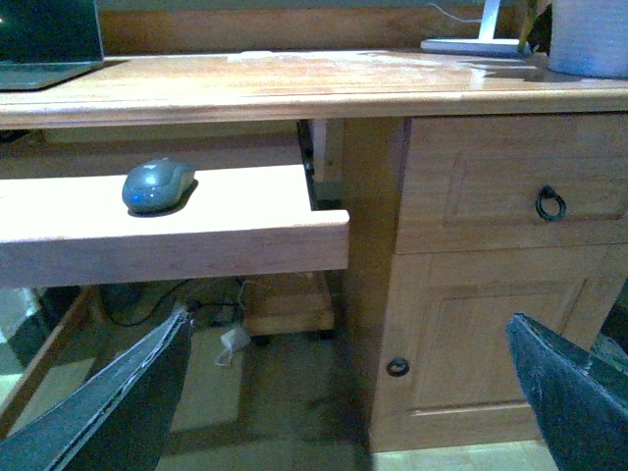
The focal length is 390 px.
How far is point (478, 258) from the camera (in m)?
0.590
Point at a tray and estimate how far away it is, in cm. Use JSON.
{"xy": [217, 231], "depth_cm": 31.0}
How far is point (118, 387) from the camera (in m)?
0.072
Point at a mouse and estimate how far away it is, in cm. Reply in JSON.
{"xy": [156, 184], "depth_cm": 35.2}
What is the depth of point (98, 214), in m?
0.355
